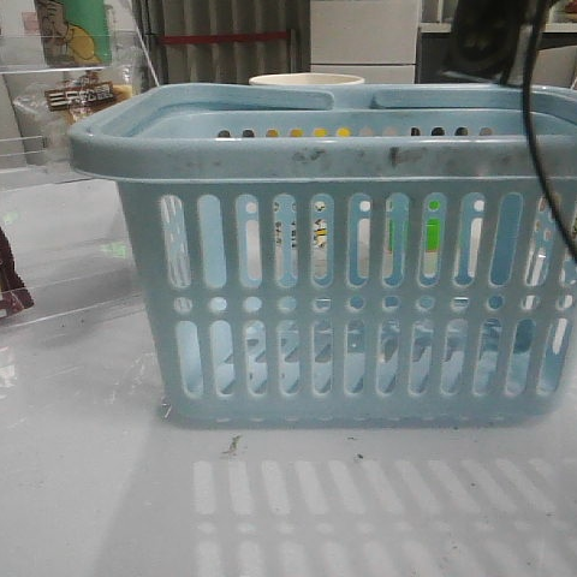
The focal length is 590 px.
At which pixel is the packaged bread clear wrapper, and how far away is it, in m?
(46, 102), 0.546 m
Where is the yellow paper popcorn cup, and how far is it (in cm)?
(278, 81), 66.7 cm
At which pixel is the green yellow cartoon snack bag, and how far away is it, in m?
(72, 33), 0.585 m
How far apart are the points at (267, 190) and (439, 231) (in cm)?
9.0
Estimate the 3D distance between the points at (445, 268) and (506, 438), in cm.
12.2
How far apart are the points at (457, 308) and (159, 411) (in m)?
0.20
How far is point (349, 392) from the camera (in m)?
0.35
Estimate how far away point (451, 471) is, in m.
0.34
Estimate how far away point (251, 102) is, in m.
0.47
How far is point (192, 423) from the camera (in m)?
0.37
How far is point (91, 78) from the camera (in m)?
0.56
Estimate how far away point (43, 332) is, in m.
0.48
